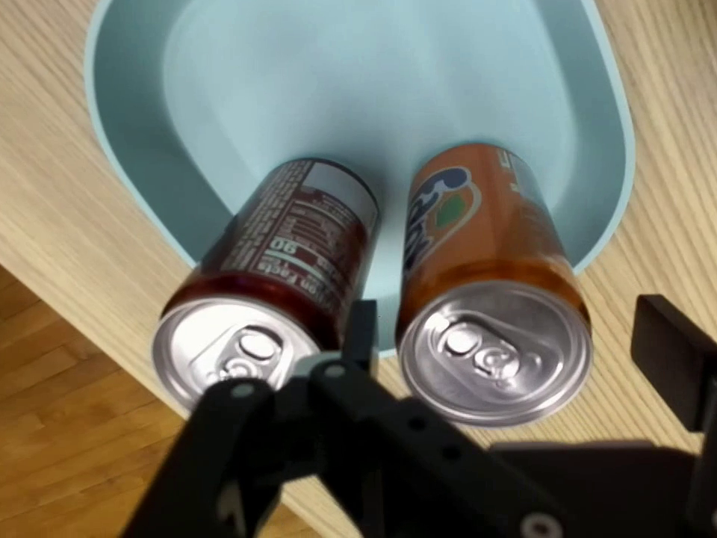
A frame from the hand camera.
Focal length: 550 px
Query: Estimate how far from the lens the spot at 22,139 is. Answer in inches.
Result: The depth is 10.1 inches.
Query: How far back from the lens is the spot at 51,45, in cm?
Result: Approximately 23.3 centimeters.
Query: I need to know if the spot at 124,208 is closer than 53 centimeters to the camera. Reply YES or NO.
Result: YES.
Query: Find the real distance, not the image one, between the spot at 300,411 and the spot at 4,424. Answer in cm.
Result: Estimated: 172.6 centimeters.
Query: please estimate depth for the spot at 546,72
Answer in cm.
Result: Roughly 20.2 centimeters.
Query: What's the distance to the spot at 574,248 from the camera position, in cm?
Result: It's roughly 22.4 centimeters from the lens.
